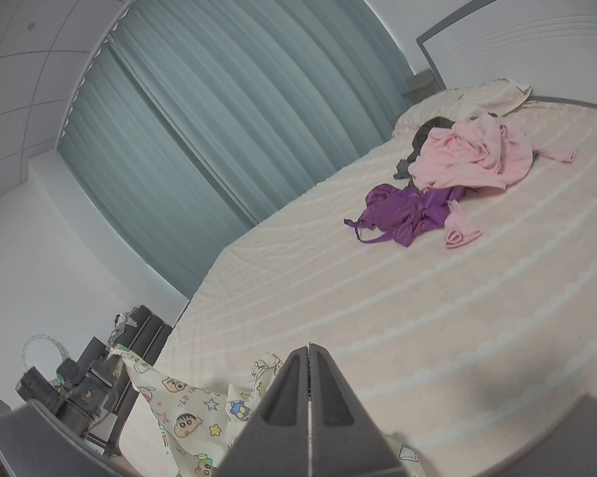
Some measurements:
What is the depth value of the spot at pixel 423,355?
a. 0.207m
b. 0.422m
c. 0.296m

a

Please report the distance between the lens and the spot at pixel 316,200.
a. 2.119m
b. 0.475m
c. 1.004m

c

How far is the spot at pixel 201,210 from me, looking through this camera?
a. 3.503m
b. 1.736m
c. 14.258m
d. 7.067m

b

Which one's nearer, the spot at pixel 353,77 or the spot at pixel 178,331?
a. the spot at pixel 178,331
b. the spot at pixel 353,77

a

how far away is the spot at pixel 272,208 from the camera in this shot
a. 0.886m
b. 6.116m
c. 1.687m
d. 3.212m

c

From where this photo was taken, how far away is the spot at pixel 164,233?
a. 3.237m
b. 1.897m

b

